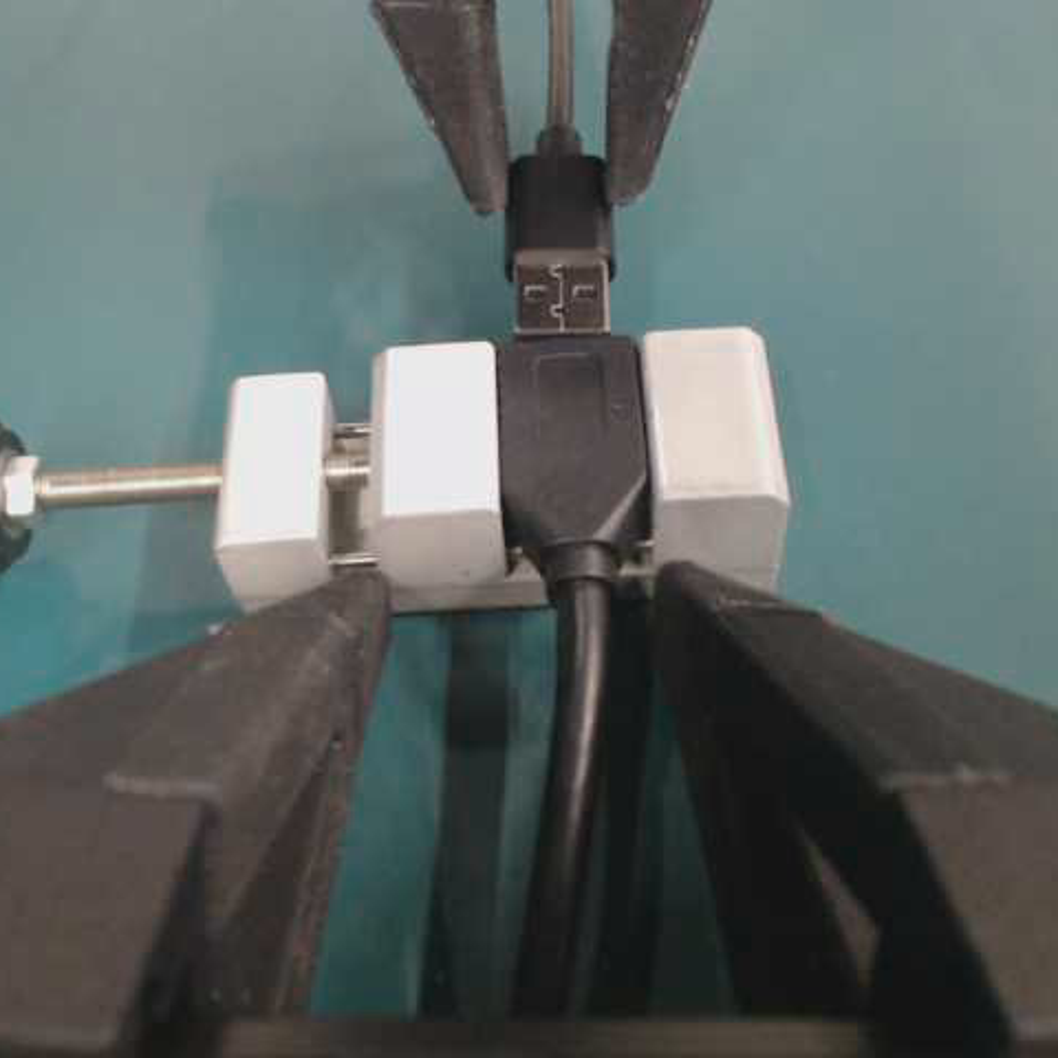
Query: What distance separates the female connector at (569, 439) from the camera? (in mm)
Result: About 143 millimetres from the camera.
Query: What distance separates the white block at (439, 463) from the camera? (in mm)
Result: About 137 millimetres from the camera.
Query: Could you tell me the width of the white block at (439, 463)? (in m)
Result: Approximately 0.013 metres.
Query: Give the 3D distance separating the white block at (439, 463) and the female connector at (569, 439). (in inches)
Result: Estimated: 0.6 inches.
